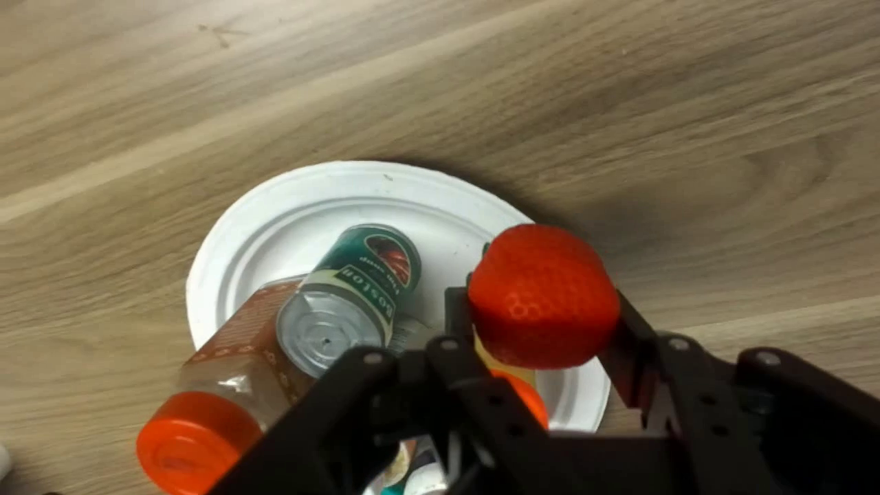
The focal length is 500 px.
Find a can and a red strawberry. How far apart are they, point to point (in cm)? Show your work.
Can: pixel (337, 313), depth ≈ 19.0 cm
Red strawberry: pixel (542, 294), depth ≈ 14.0 cm
Gap in the image plane ≈ 6.8 cm
Depth gap = 19.0 − 14.0 = 5.0 cm
Distance = √(gap in the image plane² + depth gap²) = √(6.8² + 5.0²) = 8.4 cm
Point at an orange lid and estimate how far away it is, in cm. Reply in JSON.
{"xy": [200, 432], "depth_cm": 17.0}
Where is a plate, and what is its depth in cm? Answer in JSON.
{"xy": [276, 231], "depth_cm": 24.2}
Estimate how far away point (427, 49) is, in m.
0.207
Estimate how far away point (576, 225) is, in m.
0.228
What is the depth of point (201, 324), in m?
0.268
